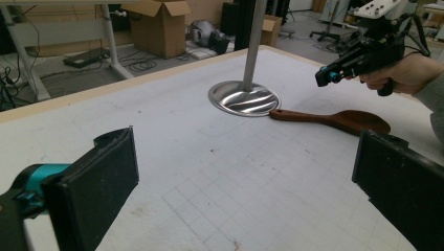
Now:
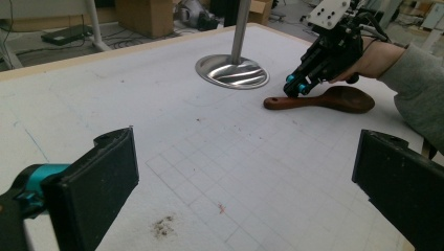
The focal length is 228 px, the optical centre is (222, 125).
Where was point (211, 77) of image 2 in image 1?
[223, 105]
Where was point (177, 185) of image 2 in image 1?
[193, 220]
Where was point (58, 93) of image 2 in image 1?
[80, 126]
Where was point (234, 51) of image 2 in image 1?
[245, 79]
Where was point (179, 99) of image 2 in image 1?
[193, 129]
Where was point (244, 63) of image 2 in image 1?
[255, 89]
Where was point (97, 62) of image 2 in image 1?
[116, 92]
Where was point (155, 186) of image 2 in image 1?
[171, 222]
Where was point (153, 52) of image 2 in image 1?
[168, 81]
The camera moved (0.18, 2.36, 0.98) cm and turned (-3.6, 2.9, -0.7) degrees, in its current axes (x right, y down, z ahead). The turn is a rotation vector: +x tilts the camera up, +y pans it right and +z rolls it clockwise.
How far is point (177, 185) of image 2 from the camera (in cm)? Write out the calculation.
In image 1: (193, 220)
Lens distortion: small
Corrected for the turn = (193, 220) rotated by (3.6, -2.9, 0.7) degrees = (181, 204)
Shift in y = 204 - 185 = 19 px
Pixels from centre = 204 - 125 = 79 px
Depth = (focal length · move down - pixels from centre · move ahead) / shift = (228 · 2.36 - 79 · 0.98) / 19 = (538.08 - 77.42) / 19 = 460.66 / 19 = 24.2 cm
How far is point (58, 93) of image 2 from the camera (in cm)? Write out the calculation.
In image 1: (80, 126)
Lens distortion: small
Corrected for the turn = (80, 126) rotated by (3.6, -2.9, 0.7) degrees = (63, 110)
Shift in y = 110 - 93 = 17 px
Pixels from centre = 110 - 125 = -15 px
Depth = (focal length · move down - pixels from centre · move ahead) / shift = (228 · 2.36 - (-15) · 0.98) / 17 = (538.08 - (-14.7)) / 17 = 552.78 / 17 = 32.5 cm
